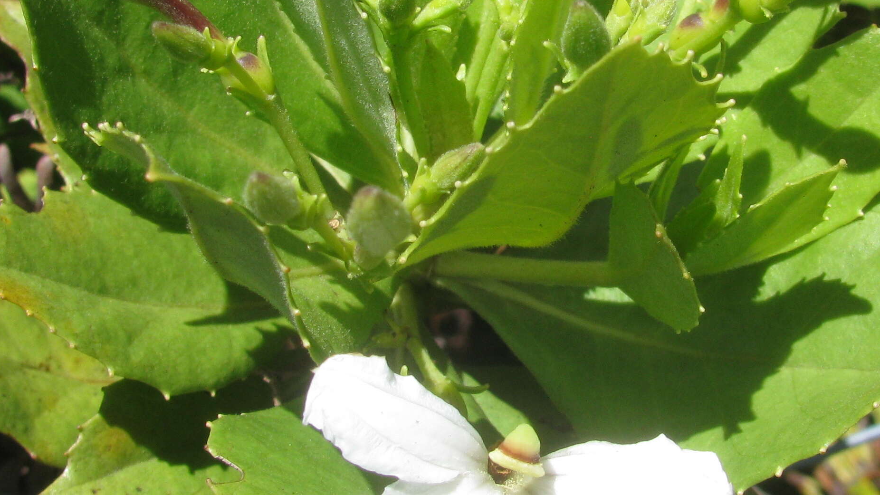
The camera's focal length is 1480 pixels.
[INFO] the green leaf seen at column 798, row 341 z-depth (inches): 6.6
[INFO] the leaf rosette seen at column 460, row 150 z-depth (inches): 6.2
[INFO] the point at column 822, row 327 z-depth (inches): 6.5
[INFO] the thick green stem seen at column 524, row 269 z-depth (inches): 7.0
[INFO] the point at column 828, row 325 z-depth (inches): 6.5
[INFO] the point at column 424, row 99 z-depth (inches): 6.7
